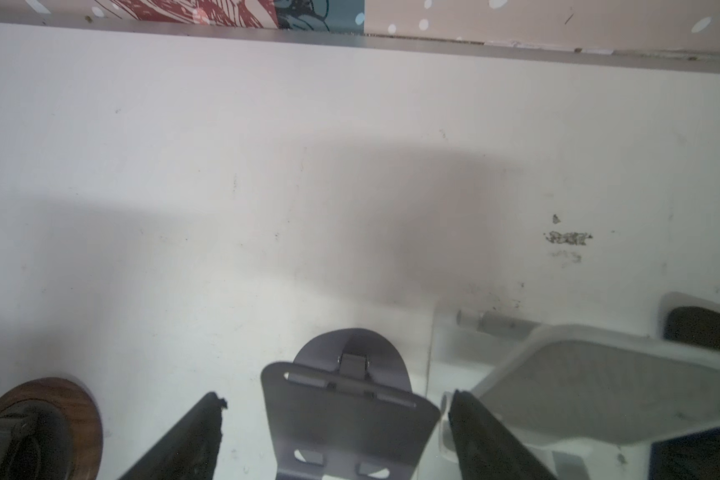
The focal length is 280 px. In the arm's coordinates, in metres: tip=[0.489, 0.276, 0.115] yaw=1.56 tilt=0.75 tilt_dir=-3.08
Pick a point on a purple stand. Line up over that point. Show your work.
Purple stand: at (346, 428)
Spot straight below the gripper: (339, 406)
Gap right in the image: about 0.002 m
Gap up in the image: about -0.009 m
Image right, in the arm's axes = (cos(yaw), sin(yaw)) = (cos(1.56), sin(1.56)) = (0.011, 1.000)
Image up, in the arm's axes = (-sin(yaw), cos(yaw)) = (-1.000, 0.011)
Move = gap right * image right + gap up * image up = 0.002 * (0.011, 1.000) + (-0.009) * (-1.000, 0.011) = (0.009, 0.002) m
Goal = tip + move = (0.489, 0.276) + (0.009, 0.002) = (0.498, 0.278) m
Distance to move = sqrt(0.009^2 + 0.002^2) = 0.009 m
Lined up before moving (within 0.02 m)? 0.009 < 0.02, so yes
